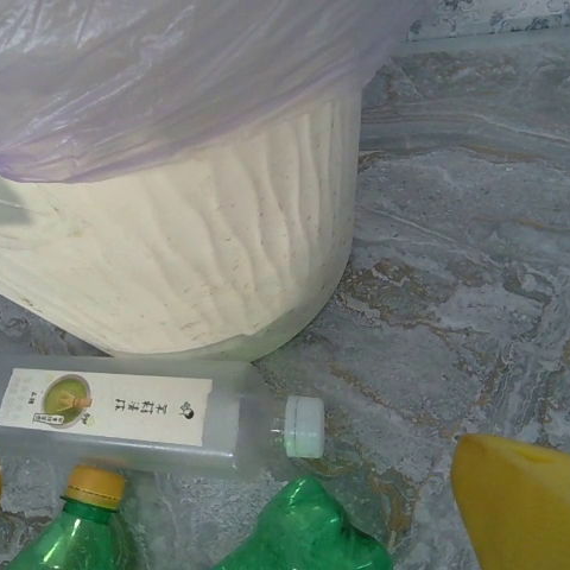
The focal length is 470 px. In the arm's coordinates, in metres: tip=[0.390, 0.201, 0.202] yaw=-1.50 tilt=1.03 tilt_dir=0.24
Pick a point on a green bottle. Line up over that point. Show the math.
Green bottle: at (305, 531)
Where the gripper would land: (309, 519)
Offset right in the picture ~ -0.001 m
Offset up in the picture ~ -0.005 m
Picture right, in the arm's axes = (cos(yaw), sin(yaw)) = (cos(-1.50), sin(-1.50)) = (0.071, -0.997)
Picture up, in the arm's axes = (-sin(yaw), cos(yaw)) = (0.997, 0.071)
Move = offset right * picture right + offset up * picture up = -0.001 * (0.071, -0.997) + (-0.005) * (0.997, 0.071) = (-0.005, 0.001) m
New position = tip + move = (0.390, 0.201) + (-0.005, 0.001) = (0.385, 0.202) m
Distance to move = sqrt((-0.005)**2 + 0.001**2) = 0.005 m
Lined up before the move (within 0.02 m)? 0.005 < 0.02, so yes
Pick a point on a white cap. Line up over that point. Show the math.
White cap: at (305, 412)
Where the gripper would land: (309, 519)
Offset right in the picture ~ 0.002 m
Offset up in the picture ~ 0.049 m
Picture right, in the arm's axes = (cos(yaw), sin(yaw)) = (cos(-1.50), sin(-1.50)) = (0.071, -0.997)
Picture up, in the arm's axes = (-sin(yaw), cos(yaw)) = (0.997, 0.071)
Move = offset right * picture right + offset up * picture up = 0.002 * (0.071, -0.997) + 0.049 * (0.997, 0.071) = (0.049, 0.001) m
New position = tip + move = (0.390, 0.201) + (0.049, 0.001) = (0.439, 0.202) m
Distance to move = sqrt(0.049**2 + 0.001**2) = 0.049 m
Lined up before the move (within 0.02 m)? 0.049 >= 0.02, so no
